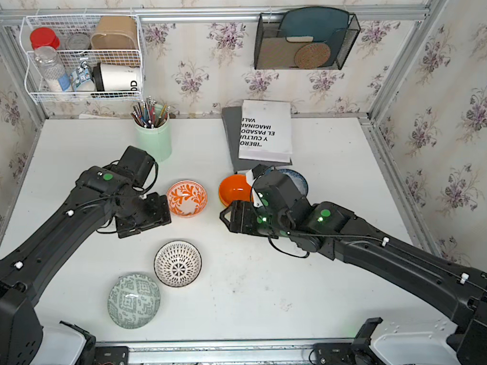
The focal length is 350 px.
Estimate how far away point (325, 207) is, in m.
0.58
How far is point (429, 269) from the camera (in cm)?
46.0
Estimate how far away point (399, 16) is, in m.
0.97
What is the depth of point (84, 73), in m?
0.94
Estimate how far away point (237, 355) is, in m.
0.76
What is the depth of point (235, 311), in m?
0.83
